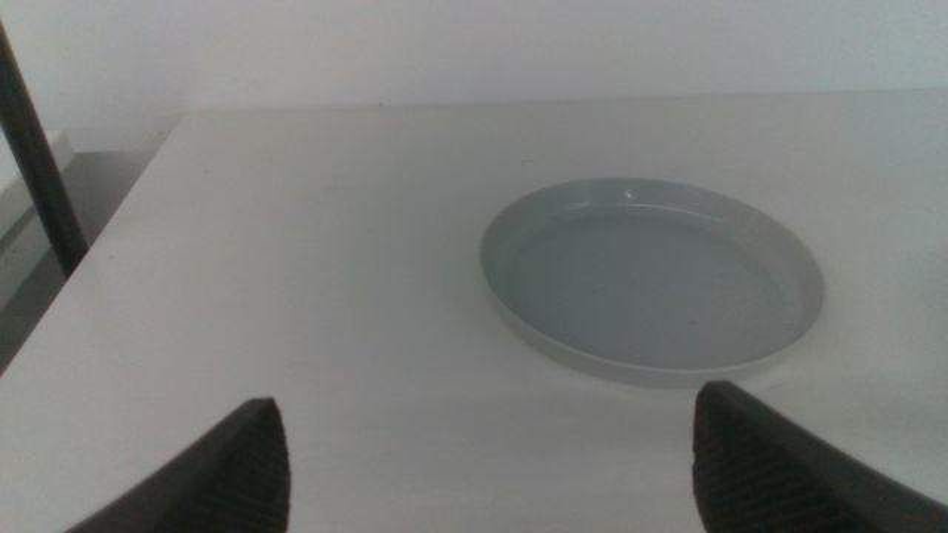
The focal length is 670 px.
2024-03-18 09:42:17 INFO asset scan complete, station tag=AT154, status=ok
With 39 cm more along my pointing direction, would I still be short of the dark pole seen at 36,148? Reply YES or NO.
NO
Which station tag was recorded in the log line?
AT154
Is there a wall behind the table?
Yes, there is a pale wall behind the table.
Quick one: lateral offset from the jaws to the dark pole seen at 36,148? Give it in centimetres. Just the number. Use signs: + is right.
-24.8
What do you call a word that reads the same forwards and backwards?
A palindrome
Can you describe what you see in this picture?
A shallow round grey dish sits empty on a white table against a pale wall, with a dark pole at the left and two dark gripper fingers at the bottom edge.
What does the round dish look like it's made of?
Probably plastic or coated metal
